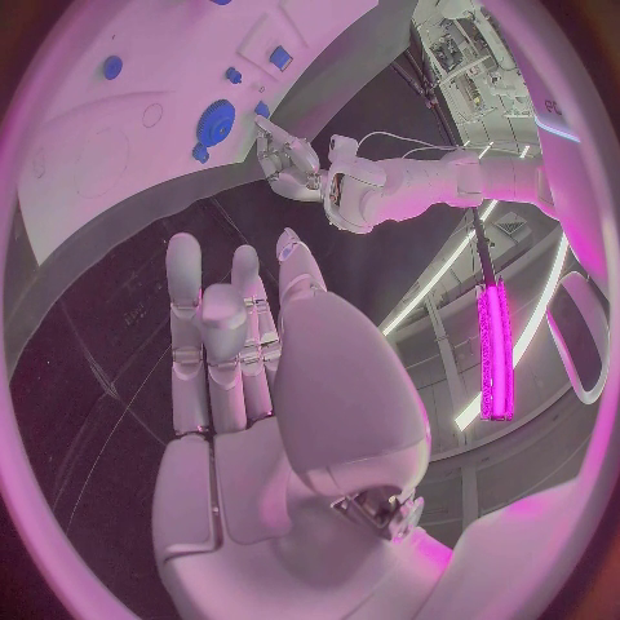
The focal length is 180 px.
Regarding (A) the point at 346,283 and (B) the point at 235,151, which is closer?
(B) the point at 235,151

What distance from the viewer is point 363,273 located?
118.6 cm

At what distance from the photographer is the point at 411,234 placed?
3.567 ft

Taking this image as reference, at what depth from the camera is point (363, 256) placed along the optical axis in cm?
113.3

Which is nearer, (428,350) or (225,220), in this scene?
(225,220)

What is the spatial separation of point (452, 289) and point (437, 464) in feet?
7.883

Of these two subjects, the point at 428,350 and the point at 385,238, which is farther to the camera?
the point at 428,350

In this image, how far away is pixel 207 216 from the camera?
2.483ft

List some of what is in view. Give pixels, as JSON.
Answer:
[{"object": "board", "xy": [116, 169]}]

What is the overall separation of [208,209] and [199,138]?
73.6 cm

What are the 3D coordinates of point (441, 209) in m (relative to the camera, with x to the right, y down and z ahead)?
(1.054, -0.614, 1.013)

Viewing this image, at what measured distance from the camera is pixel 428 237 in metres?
1.097

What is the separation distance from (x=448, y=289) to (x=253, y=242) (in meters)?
3.227

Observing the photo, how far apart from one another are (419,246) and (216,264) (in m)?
1.364

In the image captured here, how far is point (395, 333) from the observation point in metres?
2.800

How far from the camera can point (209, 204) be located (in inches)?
29.68

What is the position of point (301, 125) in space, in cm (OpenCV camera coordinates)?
(-0.8, -43.6, 40.8)

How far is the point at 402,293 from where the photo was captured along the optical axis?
1248 millimetres
